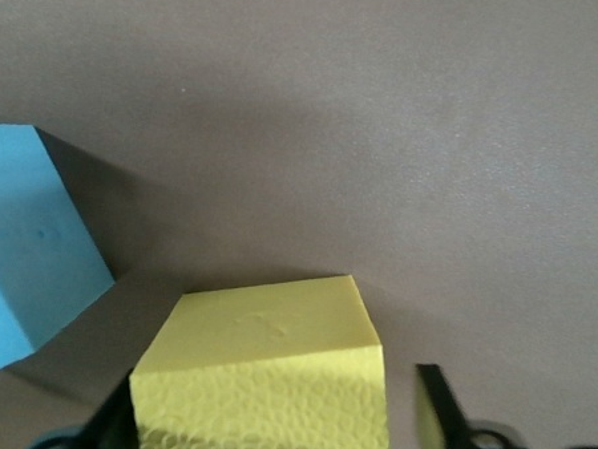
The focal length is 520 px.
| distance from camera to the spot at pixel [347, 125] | 7 inches. |
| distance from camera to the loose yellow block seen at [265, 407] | 5 inches. |
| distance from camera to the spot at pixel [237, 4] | 7 inches. |
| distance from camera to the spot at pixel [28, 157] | 6 inches. |
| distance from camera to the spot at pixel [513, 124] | 7 inches. |
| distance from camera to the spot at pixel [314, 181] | 7 inches. |
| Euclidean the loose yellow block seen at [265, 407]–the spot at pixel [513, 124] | 5 inches. |
